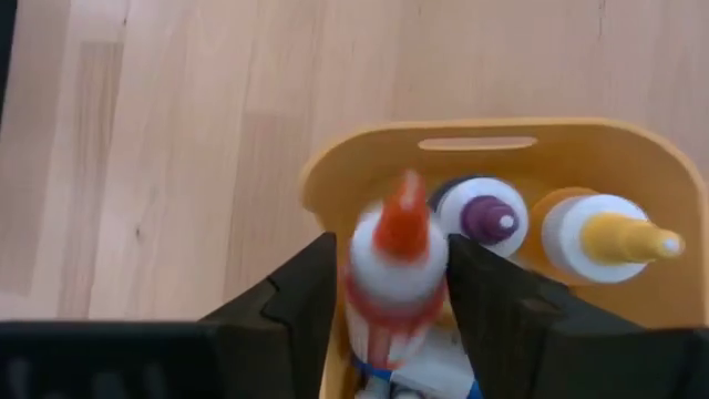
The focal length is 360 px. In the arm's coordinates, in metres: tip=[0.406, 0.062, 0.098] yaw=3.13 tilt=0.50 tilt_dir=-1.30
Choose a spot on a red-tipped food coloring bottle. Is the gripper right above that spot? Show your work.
Red-tipped food coloring bottle: pixel (396, 249)
Going straight down, the gripper lands at: (388, 259)
Error right in the picture ≈ 0.003 m
Error up in the picture ≈ 0.003 m
Picture right, in the arm's axes = (cos(yaw), sin(yaw)) = (cos(3.13), sin(3.13)) = (-1.000, 0.012)
Picture up, in the arm's axes = (-sin(yaw), cos(yaw)) = (-0.012, -1.000)
Move = error right × picture right + error up × picture up = 0.003 × (-1.000, 0.012) + 0.003 × (-0.012, -1.000) = (-0.003, -0.003) m
Goal = tip + move = (0.406, 0.062) + (-0.003, -0.003) = (0.403, 0.059) m
Distance to move = √((-0.003)² + (-0.003)²) = 0.004 m
Lined up (within 0.02 m)? 0.004 < 0.02, so yes
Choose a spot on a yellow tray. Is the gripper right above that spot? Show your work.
Yellow tray: pixel (331, 166)
Going straight down, the gripper lands at: (388, 259)
Error right in the picture ≈ -0.025 m
Error up in the picture ≈ 0.037 m
Picture right, in the arm's axes = (cos(yaw), sin(yaw)) = (cos(3.13), sin(3.13)) = (-1.000, 0.012)
Picture up, in the arm's axes = (-sin(yaw), cos(yaw)) = (-0.012, -1.000)
Move = error right × picture right + error up × picture up = -0.025 × (-1.000, 0.012) + 0.037 × (-0.012, -1.000) = (0.025, -0.037) m
Goal = tip + move = (0.406, 0.062) + (0.025, -0.037) = (0.431, 0.025) m
Distance to move = √(0.025² + (-0.037)²) = 0.045 m
Lined up (within 0.02 m)? 0.045 ≥ 0.02, so no
